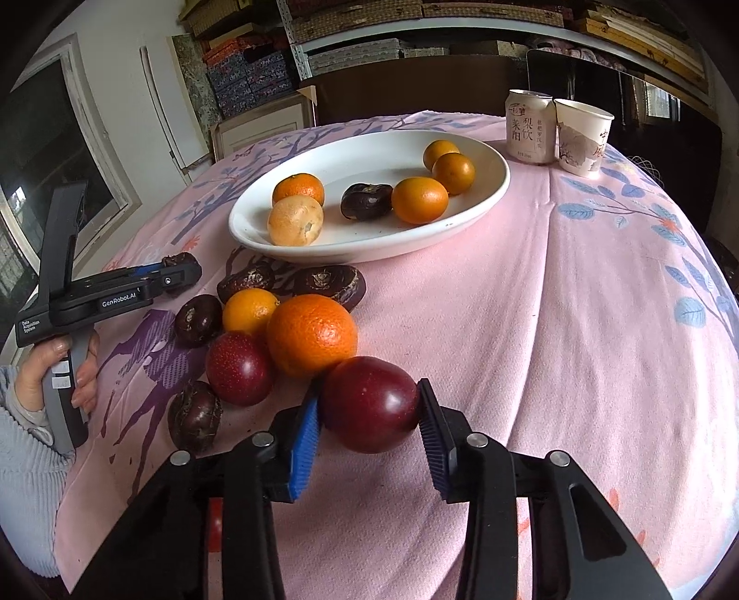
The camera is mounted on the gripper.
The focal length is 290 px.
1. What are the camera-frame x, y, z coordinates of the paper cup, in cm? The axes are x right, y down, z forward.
[23.3, -17.4, 21.1]
